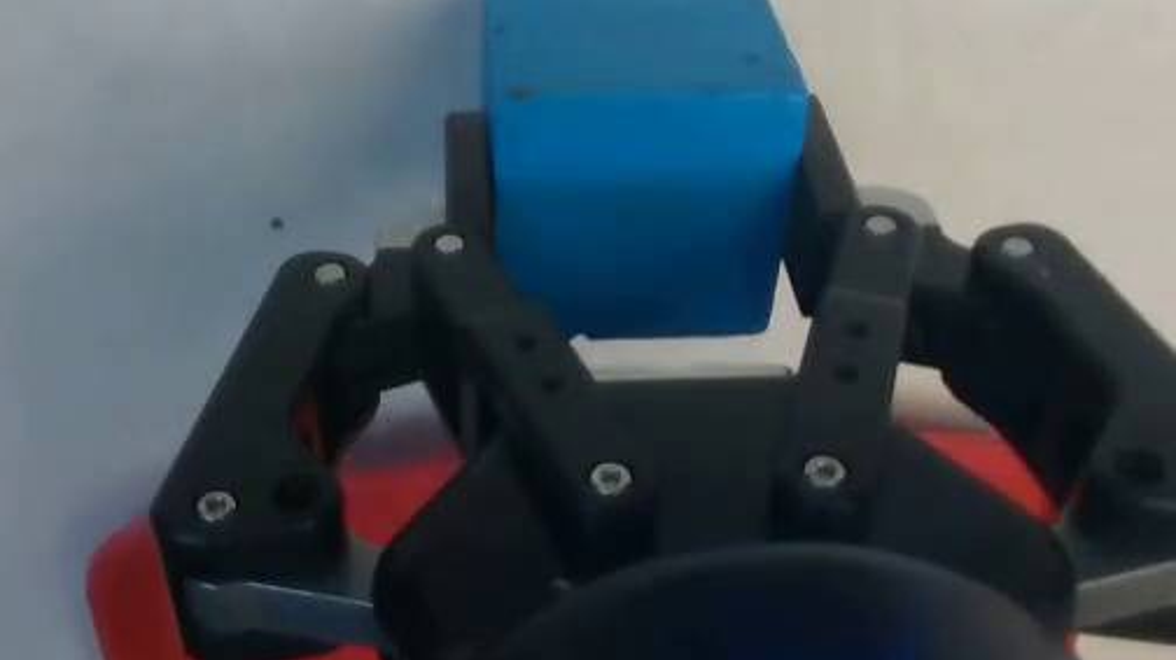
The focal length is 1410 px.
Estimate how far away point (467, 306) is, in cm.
16.5
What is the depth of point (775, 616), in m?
0.115
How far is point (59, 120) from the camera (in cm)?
29.7
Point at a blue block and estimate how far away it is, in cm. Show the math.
Pixel: (696, 178)
Edges: (492, 159), (800, 149)
Size in the image = sqrt((800 - 492)^2 + (159 - 149)^2) = 308 px
Actual size: about 4.3 cm
Distance = focal length * actual size / size in the image = 1410 * 4.3 / 308 = 19.7 cm
